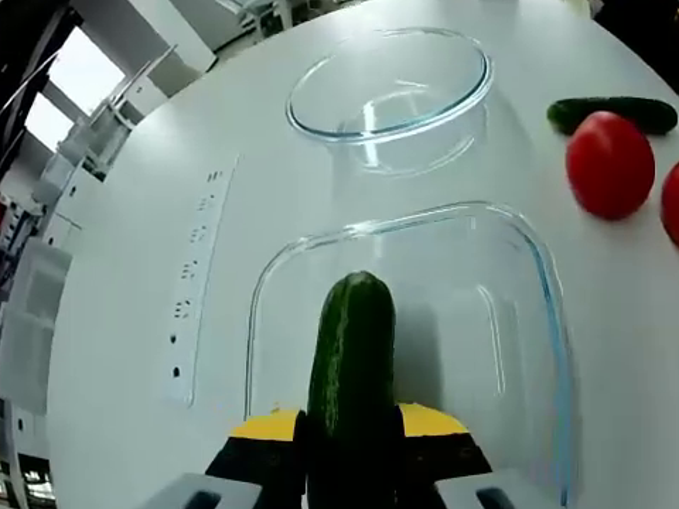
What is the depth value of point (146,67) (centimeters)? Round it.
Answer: 231
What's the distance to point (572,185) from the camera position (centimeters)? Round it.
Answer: 15
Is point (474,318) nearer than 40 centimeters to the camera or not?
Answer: yes
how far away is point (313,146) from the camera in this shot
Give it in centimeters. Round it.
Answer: 28
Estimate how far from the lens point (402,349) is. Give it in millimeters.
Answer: 165
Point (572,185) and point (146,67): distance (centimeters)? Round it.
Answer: 378
